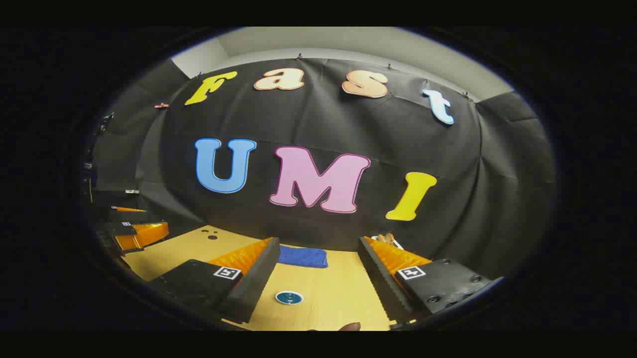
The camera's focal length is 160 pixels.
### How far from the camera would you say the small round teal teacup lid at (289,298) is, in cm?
I'd say 39.6 cm.

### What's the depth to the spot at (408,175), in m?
It's about 0.646 m away.

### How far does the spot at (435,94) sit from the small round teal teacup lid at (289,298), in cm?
The distance is about 129.9 cm.

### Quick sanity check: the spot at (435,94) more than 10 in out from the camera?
yes

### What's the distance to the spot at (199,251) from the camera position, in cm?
51.7 cm, roughly.

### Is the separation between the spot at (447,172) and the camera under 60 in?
yes

